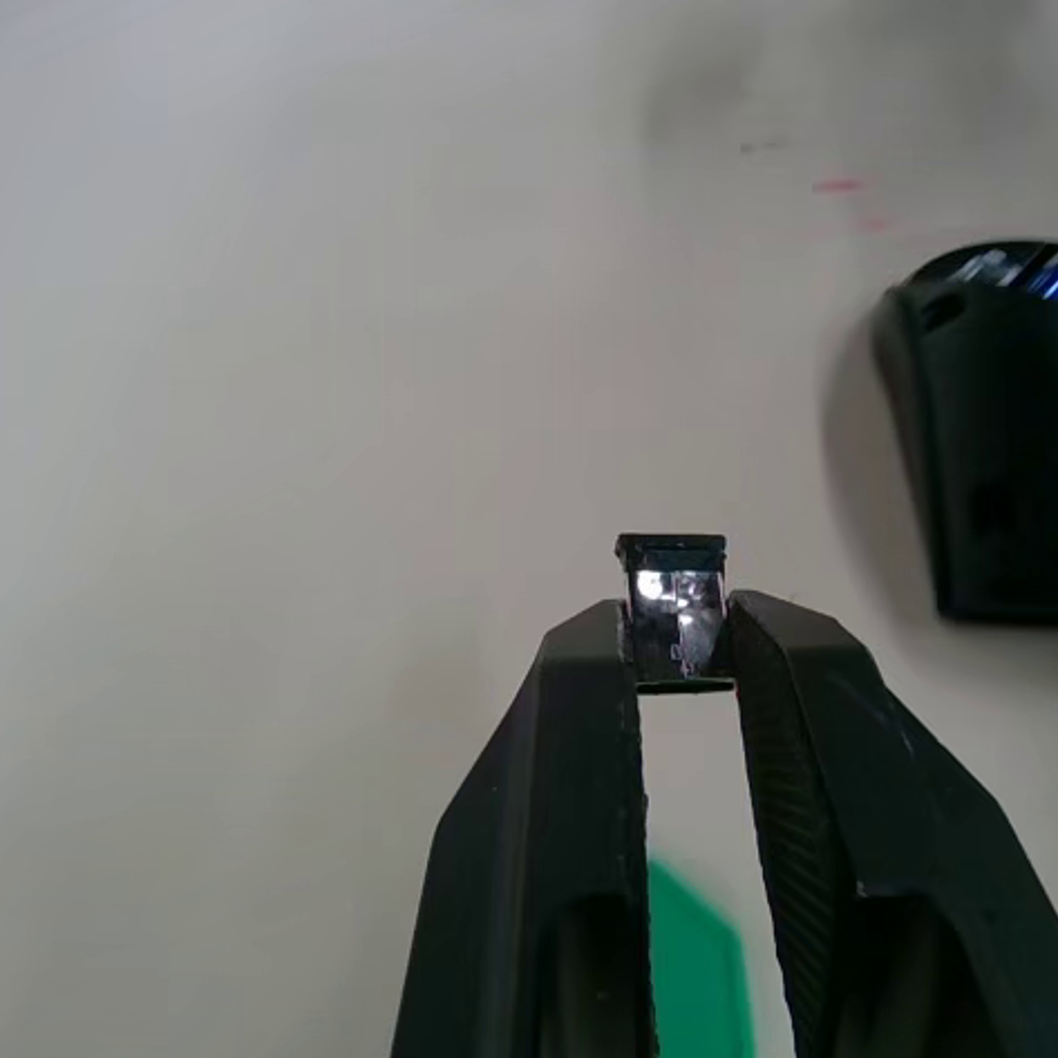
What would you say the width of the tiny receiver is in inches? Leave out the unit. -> 0.4
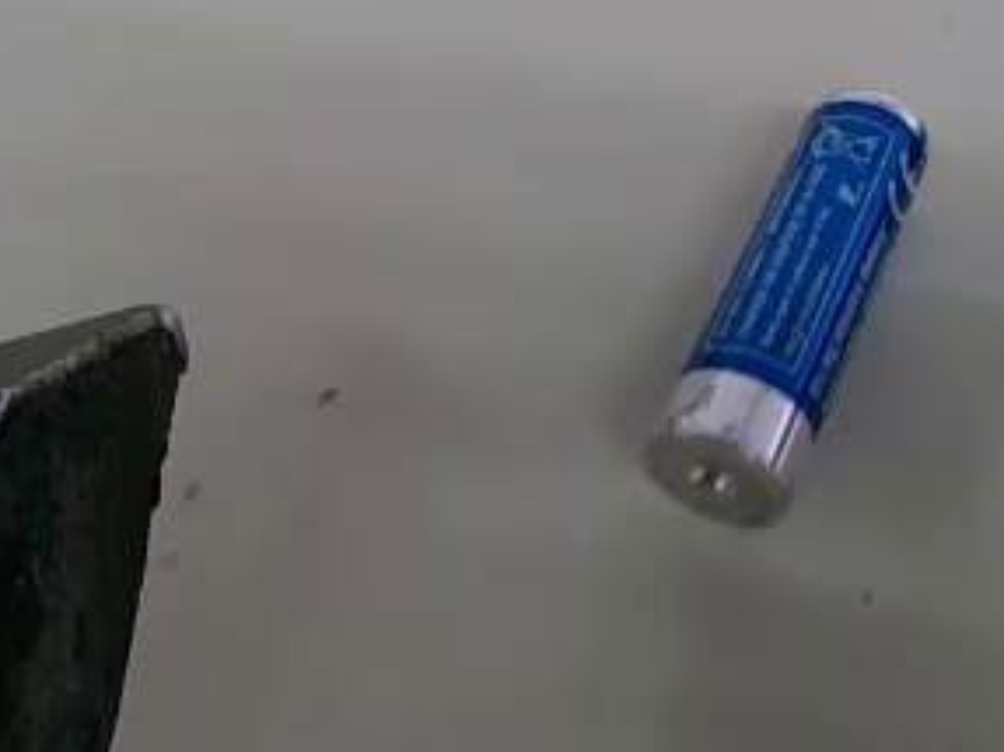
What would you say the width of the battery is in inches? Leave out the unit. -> 0.5
